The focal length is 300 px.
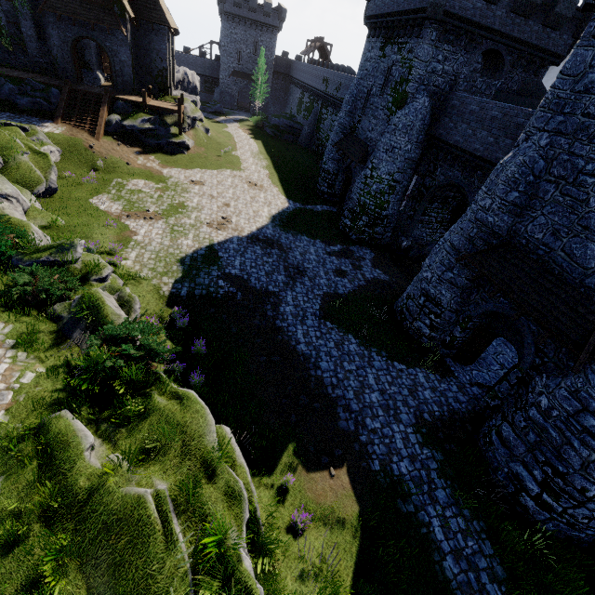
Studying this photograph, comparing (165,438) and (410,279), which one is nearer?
(165,438)

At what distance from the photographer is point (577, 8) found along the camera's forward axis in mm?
18031

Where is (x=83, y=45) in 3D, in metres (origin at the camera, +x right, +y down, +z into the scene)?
(-22.90, -26.98, 31.80)

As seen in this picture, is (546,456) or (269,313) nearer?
(546,456)

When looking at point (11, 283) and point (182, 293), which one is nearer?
point (11, 283)

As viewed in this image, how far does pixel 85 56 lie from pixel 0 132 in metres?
21.8

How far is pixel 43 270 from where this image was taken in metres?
10.9

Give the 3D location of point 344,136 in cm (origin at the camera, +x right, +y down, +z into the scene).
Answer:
(427, -1468, 2708)

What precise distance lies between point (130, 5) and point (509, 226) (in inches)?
1447

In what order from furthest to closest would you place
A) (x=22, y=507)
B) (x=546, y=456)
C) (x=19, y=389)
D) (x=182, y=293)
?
(x=182, y=293), (x=546, y=456), (x=19, y=389), (x=22, y=507)

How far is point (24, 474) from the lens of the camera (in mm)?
6305

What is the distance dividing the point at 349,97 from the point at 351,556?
103ft

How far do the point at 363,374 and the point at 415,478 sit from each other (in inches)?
172

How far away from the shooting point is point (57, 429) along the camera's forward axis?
6.86m

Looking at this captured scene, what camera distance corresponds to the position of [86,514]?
5871mm

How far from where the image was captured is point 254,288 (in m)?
16.6

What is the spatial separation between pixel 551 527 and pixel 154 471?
1270 centimetres

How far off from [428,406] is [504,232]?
319 inches

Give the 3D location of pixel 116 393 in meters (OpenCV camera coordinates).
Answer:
(-5.08, 2.70, 8.36)

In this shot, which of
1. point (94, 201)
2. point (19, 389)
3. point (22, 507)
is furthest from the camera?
point (94, 201)

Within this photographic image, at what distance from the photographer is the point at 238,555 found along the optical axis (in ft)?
19.5

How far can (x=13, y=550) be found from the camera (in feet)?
17.8

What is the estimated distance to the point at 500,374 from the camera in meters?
15.7
